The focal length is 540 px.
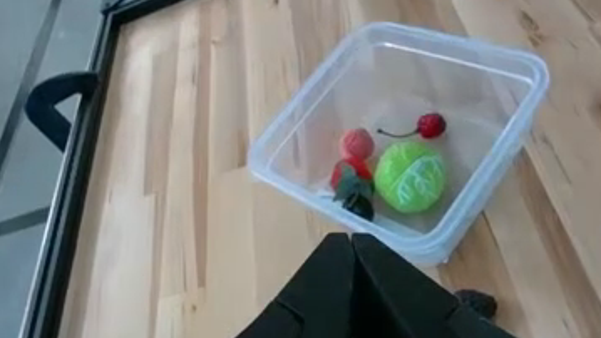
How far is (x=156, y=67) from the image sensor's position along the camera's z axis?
64.5cm

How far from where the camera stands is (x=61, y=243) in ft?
1.633

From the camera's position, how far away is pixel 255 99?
21.45 inches

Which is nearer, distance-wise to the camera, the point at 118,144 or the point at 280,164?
the point at 280,164

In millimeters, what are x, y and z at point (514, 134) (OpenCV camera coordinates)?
(126, -20, 315)

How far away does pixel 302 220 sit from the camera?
0.425m

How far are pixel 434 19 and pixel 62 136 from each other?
1.459ft

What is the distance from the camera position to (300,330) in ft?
0.216

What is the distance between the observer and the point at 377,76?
45.8 cm

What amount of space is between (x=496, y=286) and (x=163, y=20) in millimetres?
543

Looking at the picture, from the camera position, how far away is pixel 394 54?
0.437 meters

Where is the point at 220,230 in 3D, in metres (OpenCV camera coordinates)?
(-0.066, 0.050, 0.448)

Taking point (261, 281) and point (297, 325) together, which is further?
point (261, 281)

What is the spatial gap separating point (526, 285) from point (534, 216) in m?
0.050

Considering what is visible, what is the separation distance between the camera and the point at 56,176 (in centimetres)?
209.0

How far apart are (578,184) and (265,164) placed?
219 mm

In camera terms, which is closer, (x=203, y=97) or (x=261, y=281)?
(x=261, y=281)
